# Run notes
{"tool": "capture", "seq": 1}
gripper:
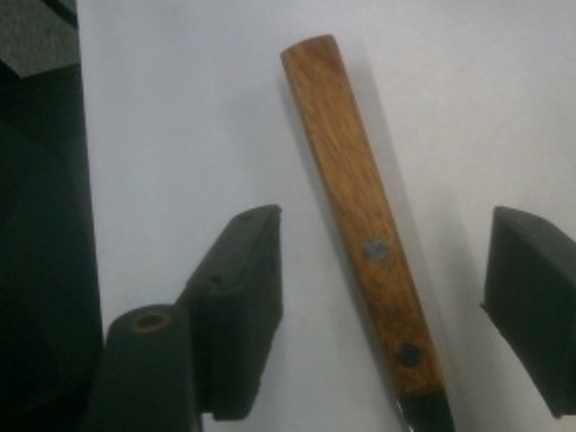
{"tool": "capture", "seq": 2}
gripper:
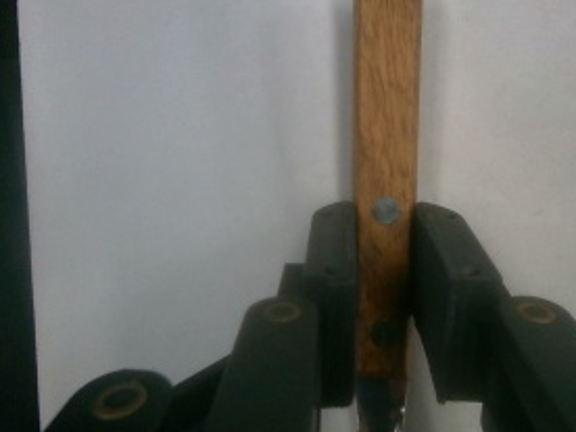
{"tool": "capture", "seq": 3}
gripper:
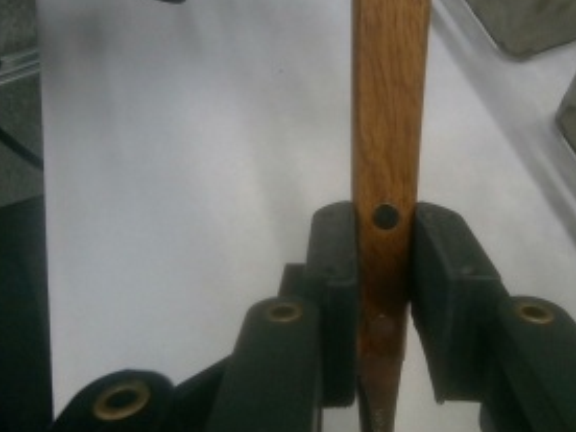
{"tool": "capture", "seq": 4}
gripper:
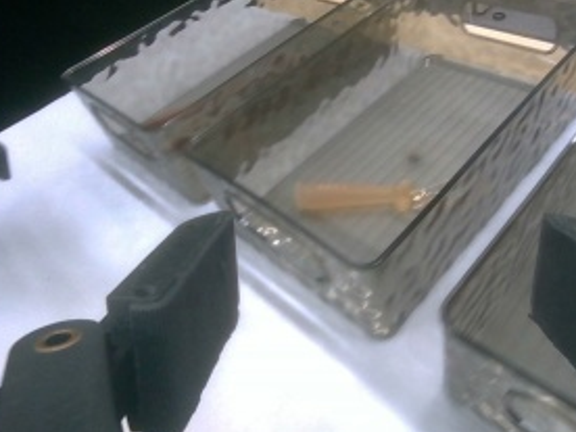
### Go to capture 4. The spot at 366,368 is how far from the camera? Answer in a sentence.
The range from the camera to the spot at 366,368 is 24.5 cm.

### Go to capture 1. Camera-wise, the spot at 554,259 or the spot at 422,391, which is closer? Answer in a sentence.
Between the spot at 554,259 and the spot at 422,391, the one that comes first in depth is the spot at 554,259.

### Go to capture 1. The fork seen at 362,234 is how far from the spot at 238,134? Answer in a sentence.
The vector from the spot at 238,134 to the fork seen at 362,234 has a length of 5.4 cm.

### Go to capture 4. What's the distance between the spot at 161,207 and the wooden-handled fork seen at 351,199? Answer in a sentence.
As the crow flies, the spot at 161,207 to the wooden-handled fork seen at 351,199 is 15.7 cm.

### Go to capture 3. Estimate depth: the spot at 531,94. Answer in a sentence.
The camera's distance to the spot at 531,94 comes out to 20.8 cm.

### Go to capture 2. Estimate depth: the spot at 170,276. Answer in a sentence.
By my estimate, the spot at 170,276 is 11.9 cm from the camera.

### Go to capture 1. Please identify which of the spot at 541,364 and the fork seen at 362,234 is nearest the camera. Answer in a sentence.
Between the spot at 541,364 and the fork seen at 362,234, the one that comes first in depth is the spot at 541,364.

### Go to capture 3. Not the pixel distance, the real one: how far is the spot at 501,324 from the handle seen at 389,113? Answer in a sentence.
The distance from the spot at 501,324 to the handle seen at 389,113 is 4.0 cm.

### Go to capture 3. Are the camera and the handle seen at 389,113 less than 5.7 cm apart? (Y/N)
N

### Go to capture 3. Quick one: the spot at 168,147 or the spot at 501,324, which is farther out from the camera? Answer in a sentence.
Depth comparison of the spot at 501,324 and the spot at 168,147: the farther is the spot at 168,147.

